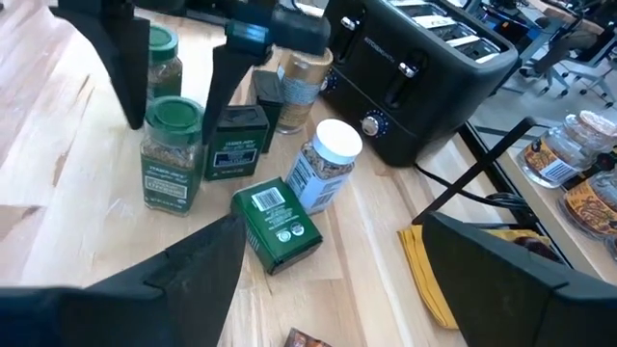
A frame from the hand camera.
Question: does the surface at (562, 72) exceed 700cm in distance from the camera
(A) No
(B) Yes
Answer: A

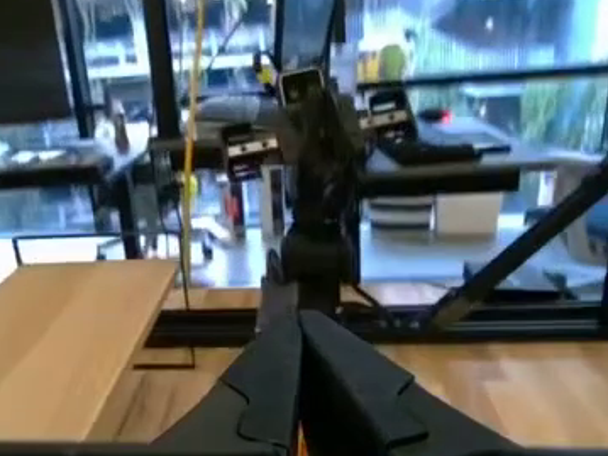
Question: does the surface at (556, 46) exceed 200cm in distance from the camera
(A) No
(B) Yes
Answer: B

